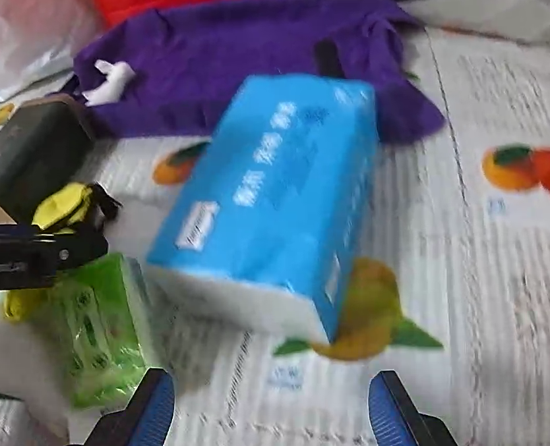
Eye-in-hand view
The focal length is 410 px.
**what depth is the spot at pixel (210, 101) at**
30.1 cm

**what depth is the spot at pixel (368, 40) at**
34.5 cm

**what depth is the spot at pixel (487, 334) at**
18.8 cm

**what depth is the spot at pixel (194, 421) at**
18.9 cm

**what depth is the spot at pixel (539, 348) at**
17.6 cm

